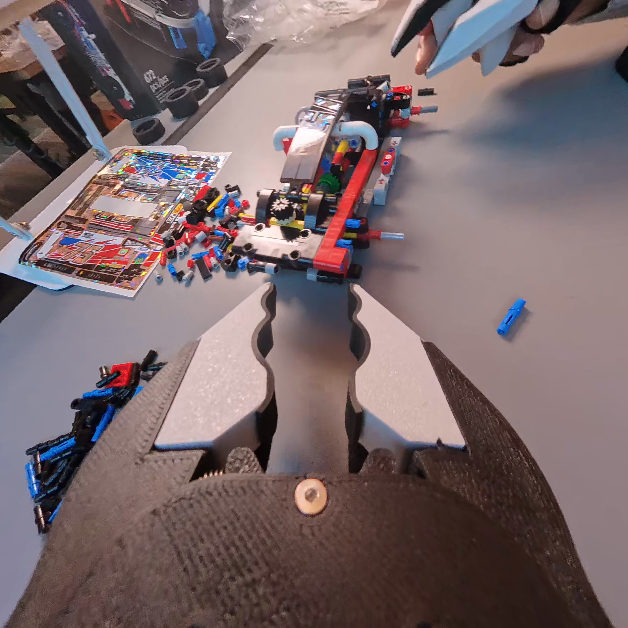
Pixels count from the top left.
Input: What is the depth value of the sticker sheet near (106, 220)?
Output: 11.5 in
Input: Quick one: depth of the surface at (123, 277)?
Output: 9.8 in
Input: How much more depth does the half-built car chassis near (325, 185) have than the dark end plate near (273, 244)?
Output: 1.5 in
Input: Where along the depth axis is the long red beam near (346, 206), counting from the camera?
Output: 6.5 in
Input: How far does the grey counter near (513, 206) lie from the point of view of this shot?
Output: 7.6 in
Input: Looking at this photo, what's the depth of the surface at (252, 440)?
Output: 2.8 in
